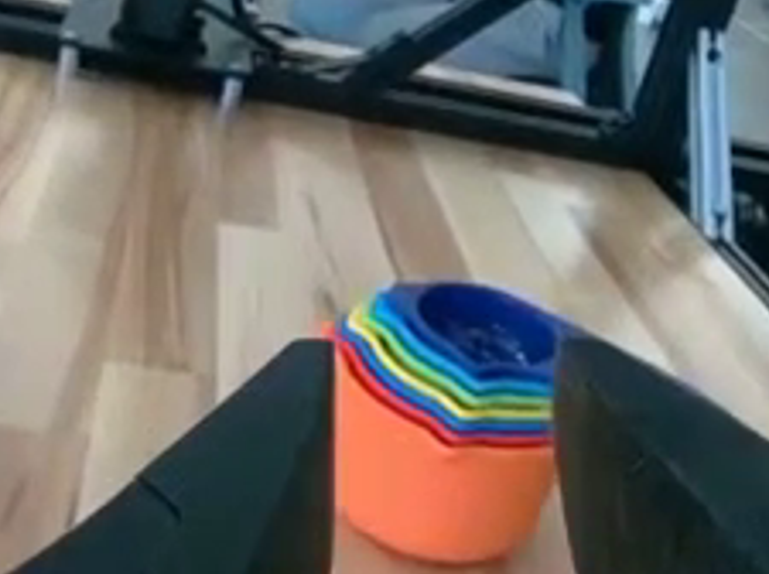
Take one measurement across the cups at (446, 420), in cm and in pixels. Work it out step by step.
Real span ≈ 9.1 cm
Edges: (446, 281), (446, 562)
Span in pixels = 562 − 281 = 281 px
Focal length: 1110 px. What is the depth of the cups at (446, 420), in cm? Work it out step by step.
Distance = focal length × real span ÷ span in pixels = 1110 × 9.1 ÷ 281 = 35.9 cm
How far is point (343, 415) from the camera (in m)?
0.362
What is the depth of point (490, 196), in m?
0.697
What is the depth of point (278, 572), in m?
0.070
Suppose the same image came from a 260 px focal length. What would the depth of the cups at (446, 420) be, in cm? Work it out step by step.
Distance = focal length × real span ÷ span in pixels = 260 × 9.1 ÷ 281 = 8.4 cm
